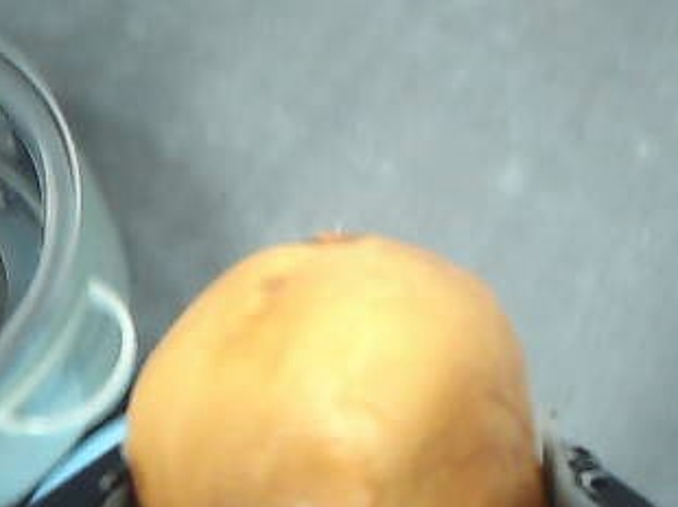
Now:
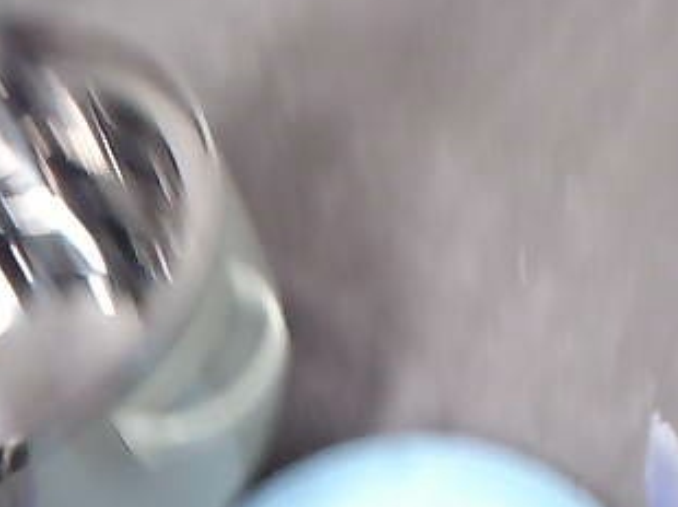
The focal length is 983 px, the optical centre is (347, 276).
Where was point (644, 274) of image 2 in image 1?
[436, 250]
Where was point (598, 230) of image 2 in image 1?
[404, 204]
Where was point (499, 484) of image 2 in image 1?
hidden
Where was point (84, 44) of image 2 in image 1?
out of view
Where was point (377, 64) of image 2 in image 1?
out of view
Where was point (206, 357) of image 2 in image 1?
[66, 356]
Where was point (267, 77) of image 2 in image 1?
out of view
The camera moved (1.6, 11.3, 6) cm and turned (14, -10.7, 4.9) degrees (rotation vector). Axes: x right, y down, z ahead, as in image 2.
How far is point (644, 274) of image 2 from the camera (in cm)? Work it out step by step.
Match in image 1: (436, 250)
Lens distortion: small
With the camera's turn undone = (436, 250) rotated by (-14, 10.7, -4.9) degrees = (640, 481)
Parallax in y = 481 - 274 = 207 px
Pixels from centre = 481 - 276 = 205 px
Depth = (focal length × move down - pixels from centre × move ahead) / parallax = (983 × 11.3 - 205 × 6) / 207 = (11107.9 - 1230) / 207 = 9877.9 / 207 = 47.7 cm
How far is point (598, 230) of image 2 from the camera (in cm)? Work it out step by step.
Match in image 1: (404, 204)
Lens distortion: small
With the camera's turn undone = (404, 204) rotated by (-14, 10.7, -4.9) degrees = (599, 435)
Parallax in y = 435 - 230 = 205 px
Pixels from centre = 435 - 276 = 159 px
Depth = (focal length × move down - pixels from centre × move ahead) / parallax = (983 × 11.3 - 159 × 6) / 205 = (11107.9 - 954) / 205 = 10153.9 / 205 = 49.5 cm
